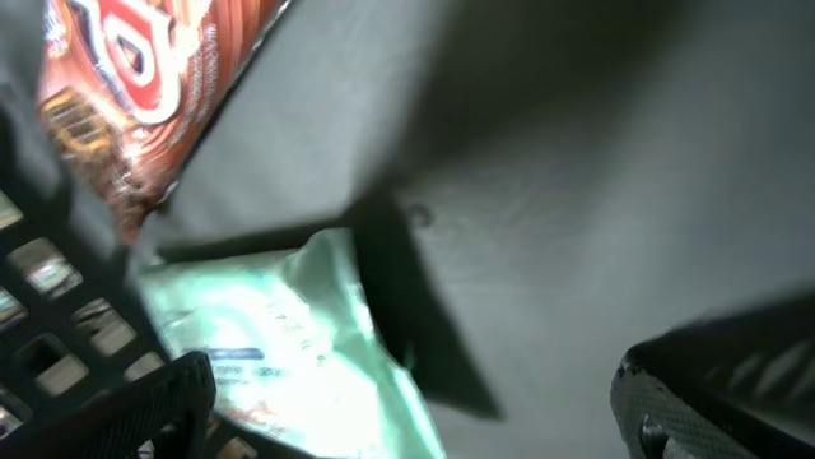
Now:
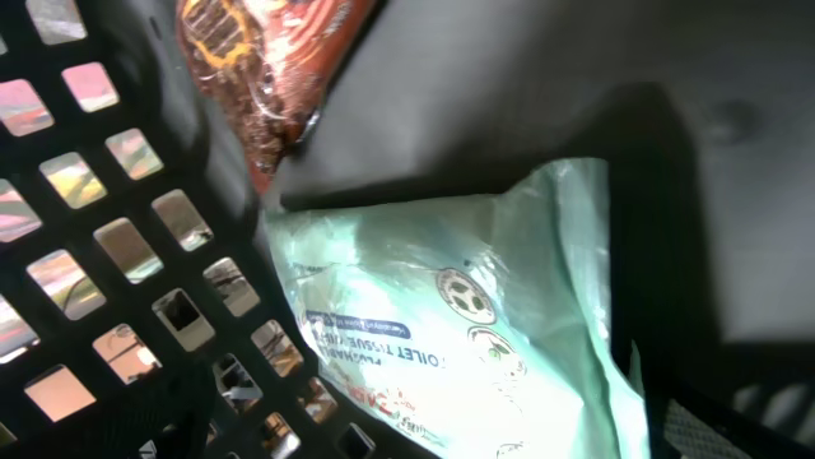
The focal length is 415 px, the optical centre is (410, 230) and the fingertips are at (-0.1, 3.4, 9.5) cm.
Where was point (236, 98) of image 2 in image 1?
[98, 175]
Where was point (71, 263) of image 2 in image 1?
out of view
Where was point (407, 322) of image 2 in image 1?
[259, 347]
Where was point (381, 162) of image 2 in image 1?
[231, 223]
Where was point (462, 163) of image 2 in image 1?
[283, 226]
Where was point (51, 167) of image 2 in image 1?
out of view
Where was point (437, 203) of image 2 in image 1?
[258, 258]
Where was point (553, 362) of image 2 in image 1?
[351, 358]
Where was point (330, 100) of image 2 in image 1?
[183, 175]
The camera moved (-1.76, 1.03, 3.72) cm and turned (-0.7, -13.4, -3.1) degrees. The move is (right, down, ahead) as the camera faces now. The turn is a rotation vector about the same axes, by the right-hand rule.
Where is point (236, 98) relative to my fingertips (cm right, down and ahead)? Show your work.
Same point in image 1: (98, 175)
Lens distortion: small
Corrected for the turn = (98, 175) rotated by (0.7, 13.4, 3.1) degrees = (232, 165)
Shift in y = 165 − 98 = 67 px
Pixels from centre = 165 − 230 = -65 px
Depth = (focal length × move down − pixels from centre × move ahead) ÷ shift = (415 × 1.03 − (-65) × 3.72) ÷ 67 = (427.45 − (-241.8)) ÷ 67 = 669.25 ÷ 67 = 10.0 cm
Right of the camera = (x − centre x) × depth ÷ focal length = (236 − 410) × 10.0 ÷ 415 = -4.2 cm
Down from the camera = (y − centre y) × depth ÷ focal length = (98 − 230) × 10.0 ÷ 415 = -3.2 cm
From the fingertips = (right, down, depth) − fingertips = (-4.2, -3.2, 10.0) − (-0.1, 3.4, 9.5) = (-4.1, -6.6, 0.5) cm
Is that point where the fingertips would close? no
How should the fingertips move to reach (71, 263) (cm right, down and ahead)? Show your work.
Same point in image 1: out of view, so can't triangulate
Depth by eye ≈ 15.0 cm
Right of the camera = (x − centre x) × depth ÷ focal length = (71 − 410) × 15.0 ÷ 415 = -12.3 cm
Down from the camera = (y − centre y) × depth ÷ focal length = (263 − 230) × 15.0 ÷ 415 = 1.2 cm
From the fingertips = (right, down, depth) − fingertips = (-12.3, 1.2, 15.0) − (-0.1, 3.4, 9.5) = (-12.2, -2.2, 5.5) cm
Is that point where the fingertips would close? no
